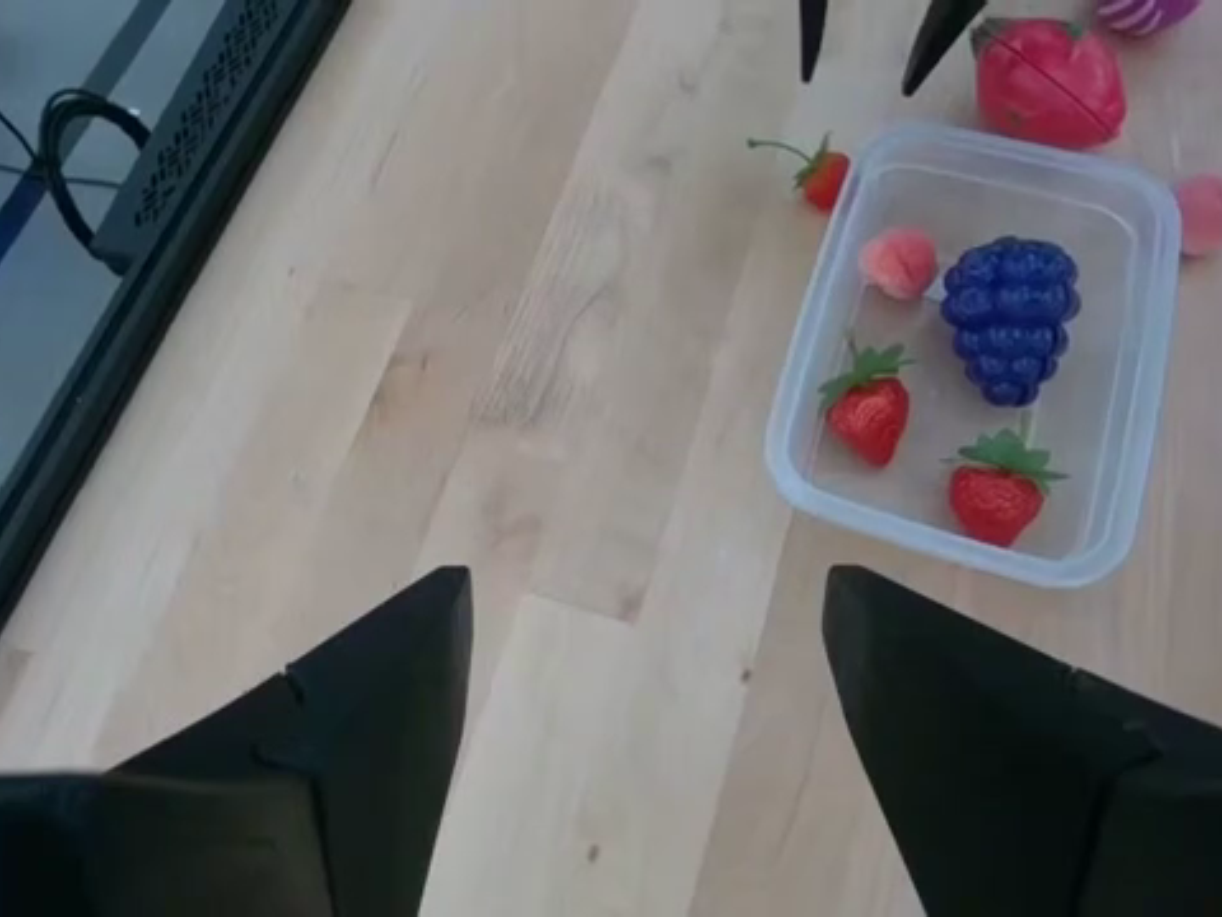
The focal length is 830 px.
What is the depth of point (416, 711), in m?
0.080
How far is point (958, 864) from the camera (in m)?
0.076
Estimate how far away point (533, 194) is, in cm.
40.2
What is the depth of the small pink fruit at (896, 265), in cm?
35.1
